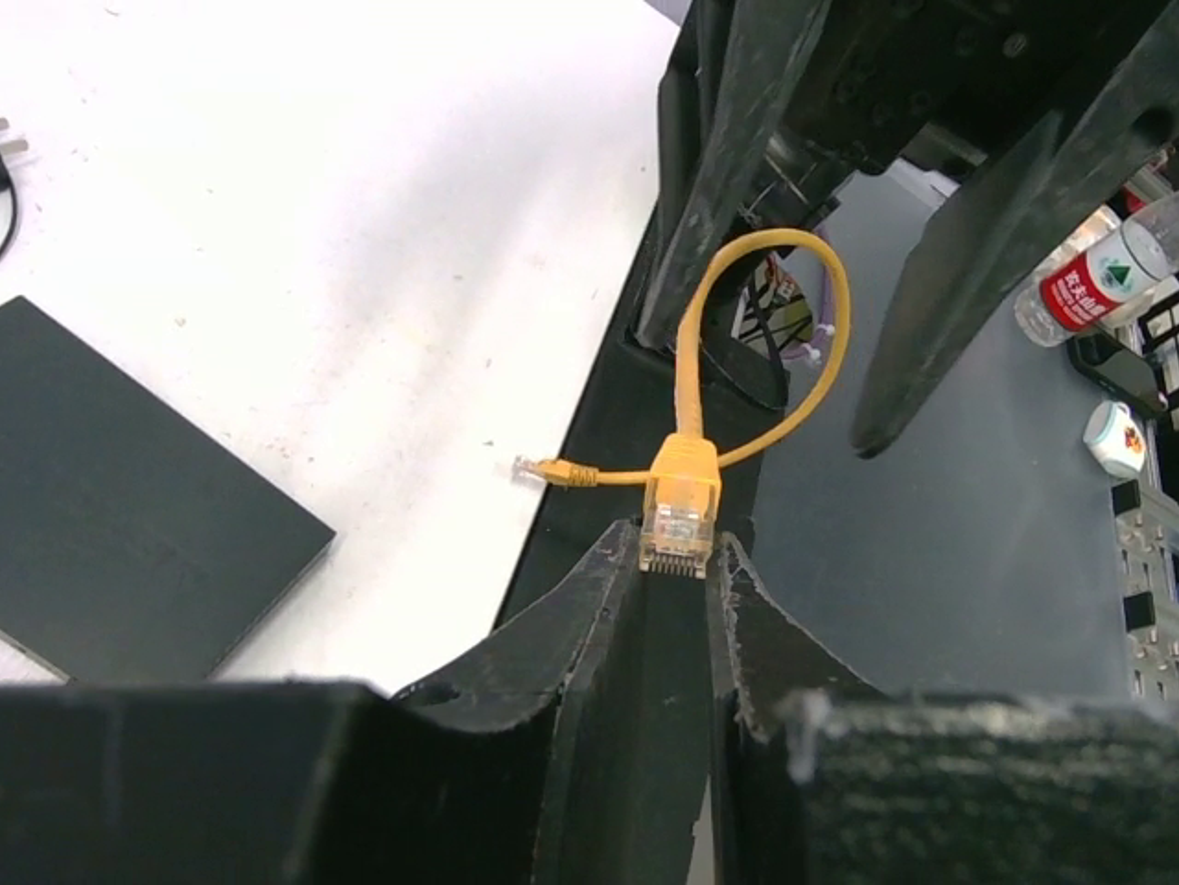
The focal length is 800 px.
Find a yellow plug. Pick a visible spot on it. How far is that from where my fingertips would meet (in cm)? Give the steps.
Where the fingertips would meet: at (675, 543), depth ≈ 14.9 cm
Yellow plug: at (682, 493), depth ≈ 13.8 cm
Ahead = object depth - fingertip depth = 13.8 - 14.9 = -1.1 cm
Right of the fingertips ≈ 0.2 cm
Down from the fingertips ≈ -1.0 cm
Total distance = √(ahead² + right² + down²) = √((-1.1)² + 0.2² + (-1.0)²) = 1.5 cm
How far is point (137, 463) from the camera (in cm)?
32.1
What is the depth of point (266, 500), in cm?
34.2
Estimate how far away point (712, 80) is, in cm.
17.1
